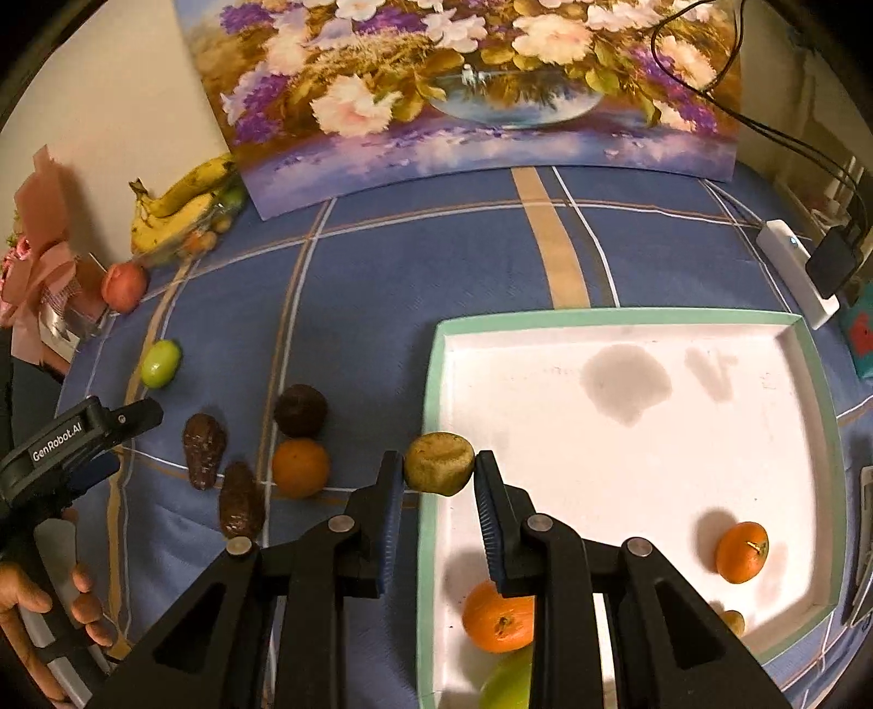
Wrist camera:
The brownish-yellow round fruit measures 24 mm across.
The orange is at a depth of 169 mm.
The flower painting lies at roughly 223 mm from the camera.
Looking through the camera, the white tray is about 172 mm away.
